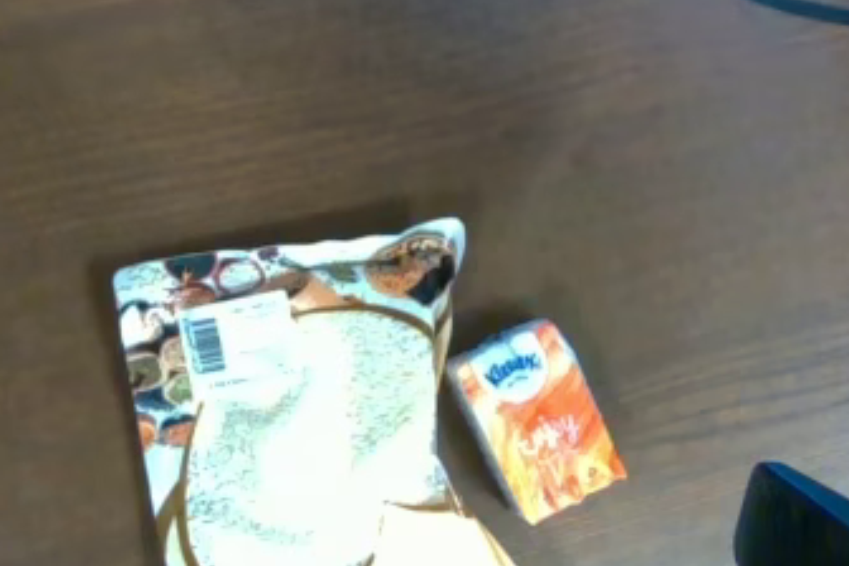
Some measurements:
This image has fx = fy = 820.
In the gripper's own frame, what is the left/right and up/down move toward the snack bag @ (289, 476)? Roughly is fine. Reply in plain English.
To center the snack bag @ (289, 476) on the tool axis, the gripper moves 1 inch left and 7 inches down.
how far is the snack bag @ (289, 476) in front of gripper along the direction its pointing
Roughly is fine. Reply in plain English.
Moving straight along its axis, the tool tip reaches the level of the snack bag @ (289, 476) after 8 inches.
